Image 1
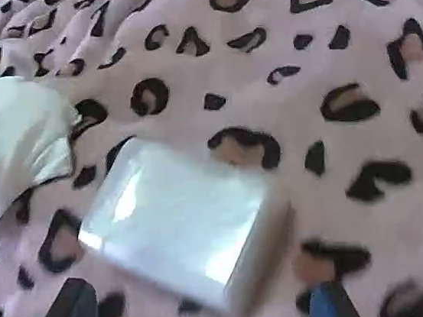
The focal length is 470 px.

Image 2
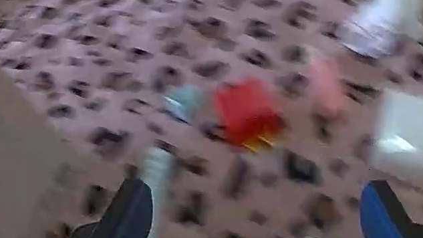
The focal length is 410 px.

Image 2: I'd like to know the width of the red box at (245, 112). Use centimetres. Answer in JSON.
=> {"result_cm": 6.0}
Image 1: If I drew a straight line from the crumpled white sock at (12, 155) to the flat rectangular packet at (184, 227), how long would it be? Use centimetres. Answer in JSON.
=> {"result_cm": 13.5}
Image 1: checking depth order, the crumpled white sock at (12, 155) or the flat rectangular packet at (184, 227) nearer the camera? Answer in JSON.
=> {"result": "flat rectangular packet"}
